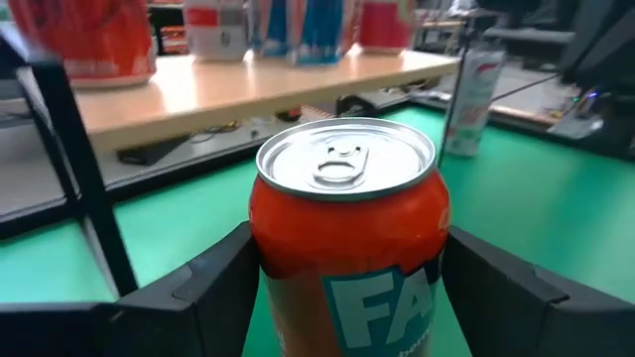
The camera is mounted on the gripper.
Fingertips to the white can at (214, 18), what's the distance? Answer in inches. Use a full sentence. From the fingertips, the distance to the white can at (214, 18) comes to 10.6in.
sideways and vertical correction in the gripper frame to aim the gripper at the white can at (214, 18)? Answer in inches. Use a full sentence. The sideways and vertical offset from the gripper's axis to the white can at (214, 18) is 4.2in to the left and 3.8in up.
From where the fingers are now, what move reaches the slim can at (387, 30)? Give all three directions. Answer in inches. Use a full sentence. The fingertips will meet the slim can at (387, 30) after a gripper-frame move of 2.7in to the right, 3.7in up and 12.5in forward.
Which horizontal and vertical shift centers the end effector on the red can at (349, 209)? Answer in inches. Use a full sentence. To aim the arm at the red can at (349, 209), jog it 0.1in to the left and 0.9in up.
